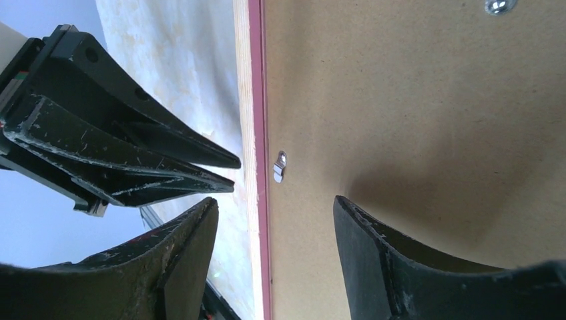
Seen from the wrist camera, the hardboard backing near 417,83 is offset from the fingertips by 53mm right.
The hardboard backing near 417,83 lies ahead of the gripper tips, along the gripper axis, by 9mm.
